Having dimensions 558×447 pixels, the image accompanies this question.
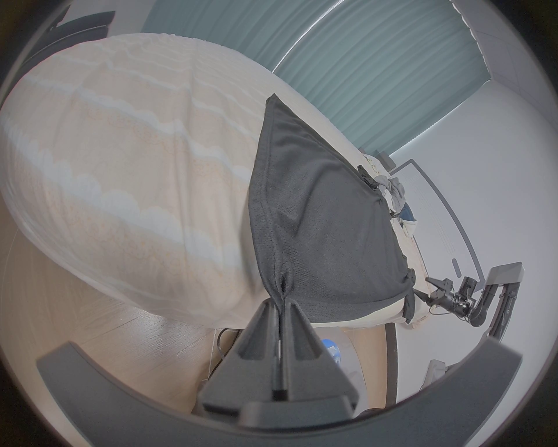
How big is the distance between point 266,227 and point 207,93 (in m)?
0.21

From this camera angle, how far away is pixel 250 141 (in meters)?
0.16

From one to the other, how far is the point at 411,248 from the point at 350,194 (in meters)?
0.87

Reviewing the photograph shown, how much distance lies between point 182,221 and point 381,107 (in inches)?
81.26

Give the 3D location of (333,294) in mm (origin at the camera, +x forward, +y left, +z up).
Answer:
(148, -60, -77)

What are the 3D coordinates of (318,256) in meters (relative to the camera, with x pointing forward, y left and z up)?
(0.155, -0.043, -0.035)

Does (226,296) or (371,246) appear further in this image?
(371,246)

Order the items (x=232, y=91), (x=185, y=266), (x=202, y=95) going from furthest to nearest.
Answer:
(x=232, y=91), (x=202, y=95), (x=185, y=266)

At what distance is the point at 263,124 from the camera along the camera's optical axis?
0.674 ft

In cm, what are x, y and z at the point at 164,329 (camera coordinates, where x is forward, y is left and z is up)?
(29.3, 30.9, -28.7)

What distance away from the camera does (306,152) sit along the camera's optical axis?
0.25 meters

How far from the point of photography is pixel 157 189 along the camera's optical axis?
0.253 ft

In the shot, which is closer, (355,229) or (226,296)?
(226,296)

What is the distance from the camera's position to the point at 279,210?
0.14 meters

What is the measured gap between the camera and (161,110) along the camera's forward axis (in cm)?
9.6

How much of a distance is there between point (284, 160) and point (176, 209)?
0.15 metres

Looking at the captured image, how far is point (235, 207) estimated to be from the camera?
0.11m

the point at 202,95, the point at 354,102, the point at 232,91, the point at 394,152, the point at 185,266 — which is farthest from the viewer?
the point at 394,152

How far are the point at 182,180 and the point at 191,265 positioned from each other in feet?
0.19

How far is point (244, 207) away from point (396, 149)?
2378mm

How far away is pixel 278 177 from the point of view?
0.17m

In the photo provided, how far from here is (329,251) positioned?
172 millimetres

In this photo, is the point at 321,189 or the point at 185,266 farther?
the point at 321,189
